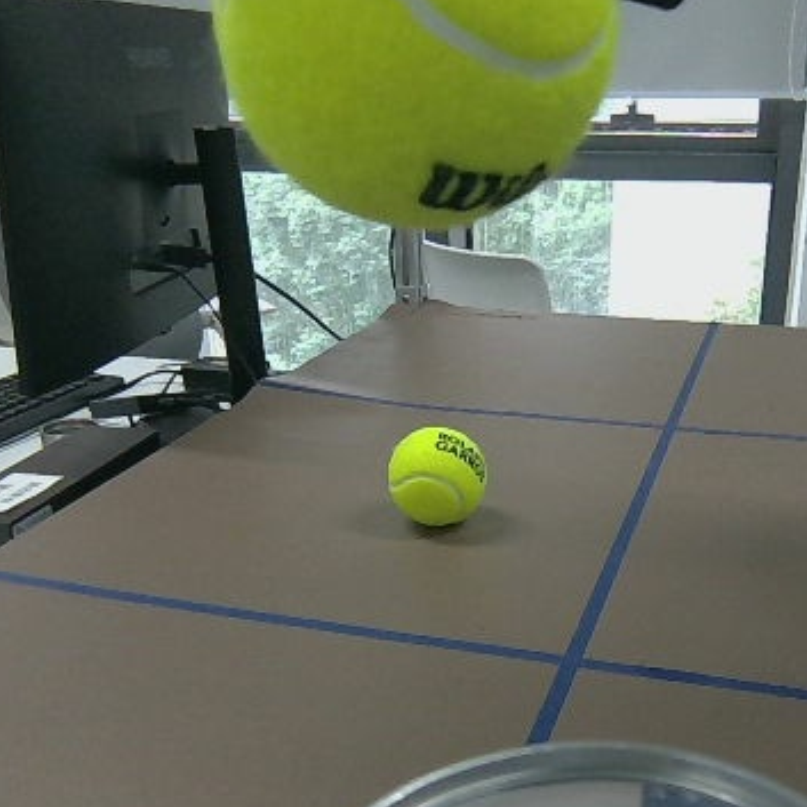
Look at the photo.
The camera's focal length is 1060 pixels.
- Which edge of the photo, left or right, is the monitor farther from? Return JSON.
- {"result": "right"}
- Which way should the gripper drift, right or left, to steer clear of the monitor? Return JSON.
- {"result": "right"}
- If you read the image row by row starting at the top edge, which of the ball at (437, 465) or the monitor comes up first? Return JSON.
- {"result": "the monitor"}
